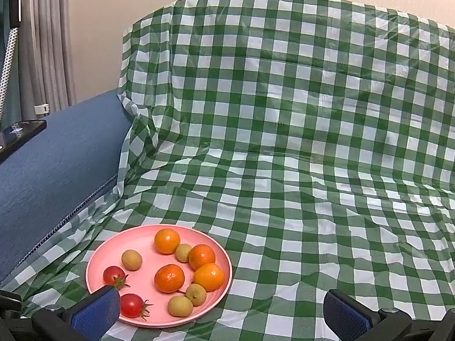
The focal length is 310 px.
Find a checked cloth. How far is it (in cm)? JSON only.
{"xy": [377, 154], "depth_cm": 69.1}
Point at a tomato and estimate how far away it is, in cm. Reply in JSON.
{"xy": [134, 306], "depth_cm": 35.1}
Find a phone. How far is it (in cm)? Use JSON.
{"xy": [1, 144], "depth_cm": 38.9}
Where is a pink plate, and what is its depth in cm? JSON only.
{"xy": [138, 239], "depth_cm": 47.4}
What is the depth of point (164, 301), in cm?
38.6
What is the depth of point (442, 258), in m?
0.459
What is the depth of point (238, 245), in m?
0.499
